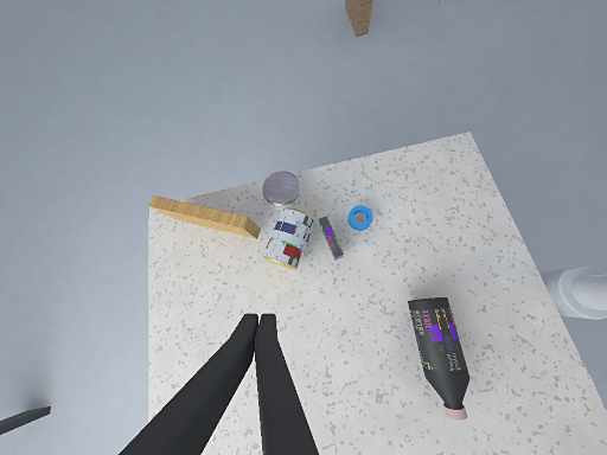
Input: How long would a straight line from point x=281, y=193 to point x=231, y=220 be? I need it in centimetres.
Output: 12 centimetres
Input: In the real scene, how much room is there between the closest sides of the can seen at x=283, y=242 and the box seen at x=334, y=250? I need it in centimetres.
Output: 1 centimetre
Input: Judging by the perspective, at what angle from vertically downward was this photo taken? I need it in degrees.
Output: 17°
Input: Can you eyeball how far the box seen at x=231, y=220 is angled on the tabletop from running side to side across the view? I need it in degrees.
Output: 15°
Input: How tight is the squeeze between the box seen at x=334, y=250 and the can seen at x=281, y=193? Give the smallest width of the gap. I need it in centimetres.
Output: 7 centimetres
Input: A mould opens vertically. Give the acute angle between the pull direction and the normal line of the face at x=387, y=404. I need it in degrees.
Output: 0°
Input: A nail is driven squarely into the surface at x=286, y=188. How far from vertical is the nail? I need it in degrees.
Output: 0°
